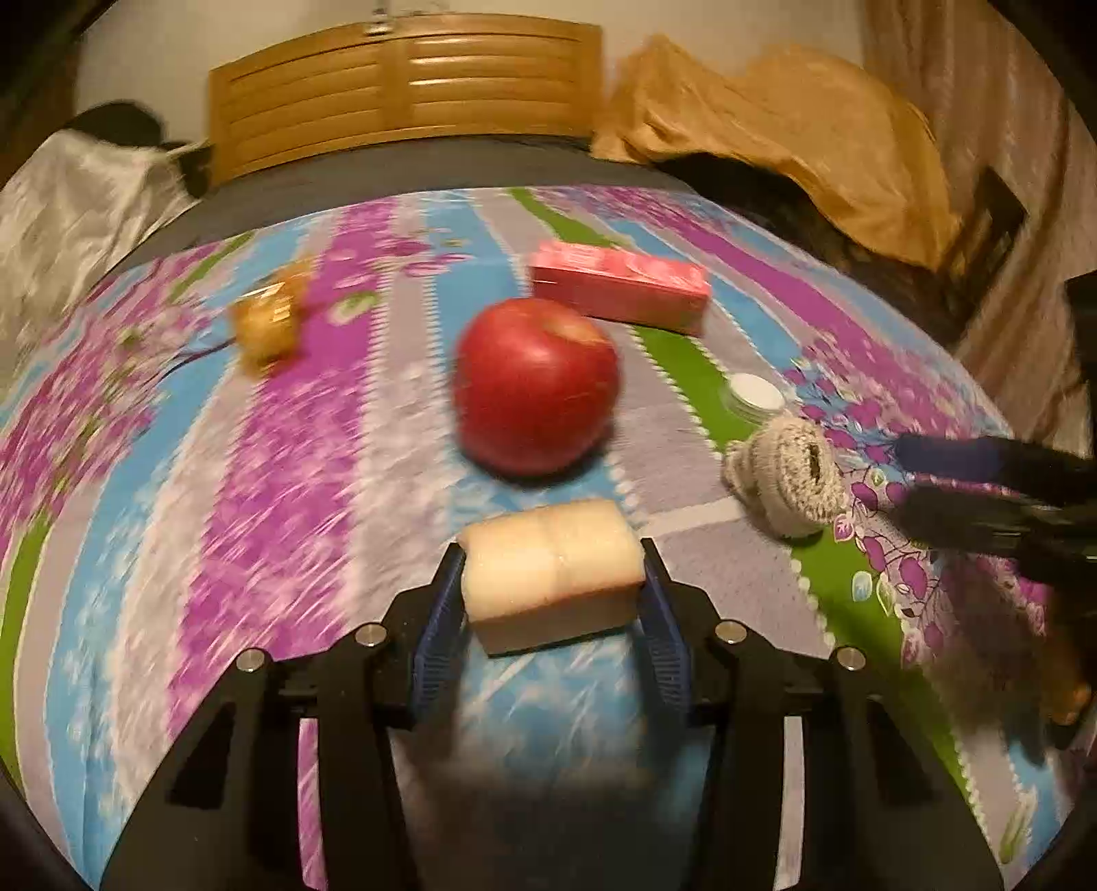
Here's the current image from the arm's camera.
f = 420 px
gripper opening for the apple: 0.07 m
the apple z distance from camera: 0.16 m
